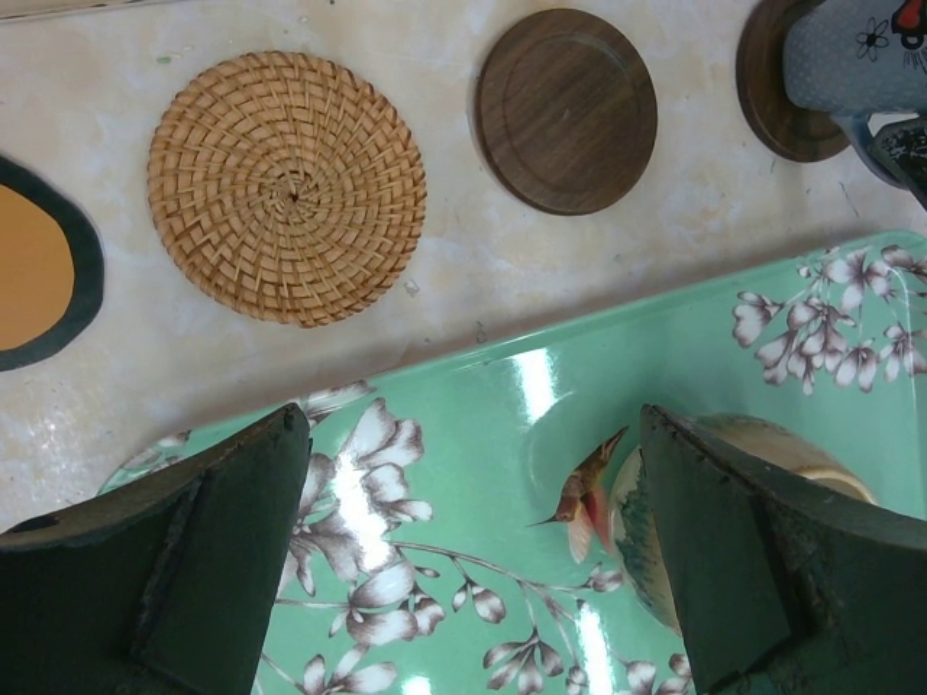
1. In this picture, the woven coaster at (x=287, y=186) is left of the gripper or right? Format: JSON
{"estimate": "left"}
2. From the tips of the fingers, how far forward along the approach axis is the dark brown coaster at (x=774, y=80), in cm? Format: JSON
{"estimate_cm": 20.6}
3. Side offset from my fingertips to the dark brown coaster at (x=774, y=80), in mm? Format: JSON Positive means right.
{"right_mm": 151}
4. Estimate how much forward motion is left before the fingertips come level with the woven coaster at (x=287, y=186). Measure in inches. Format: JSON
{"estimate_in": 4.5}
